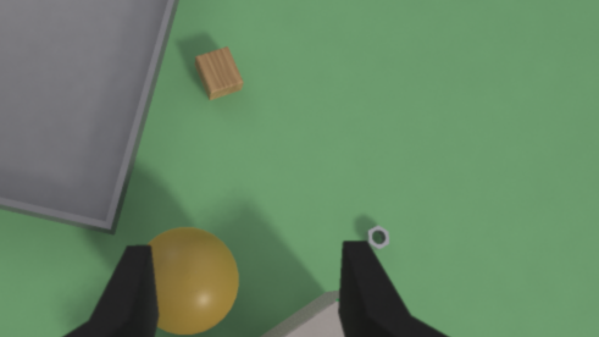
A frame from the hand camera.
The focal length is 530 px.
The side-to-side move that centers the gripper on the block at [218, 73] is 14 mm to the left.
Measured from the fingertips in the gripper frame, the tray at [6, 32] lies 151 mm to the left, 5 mm up and 254 mm forward.
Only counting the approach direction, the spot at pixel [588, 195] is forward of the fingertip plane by 234 mm.
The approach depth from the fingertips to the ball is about 125 mm.
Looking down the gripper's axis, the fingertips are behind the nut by 198 mm.
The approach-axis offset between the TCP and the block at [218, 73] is 243 mm.
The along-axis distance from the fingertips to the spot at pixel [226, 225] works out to 194 mm.
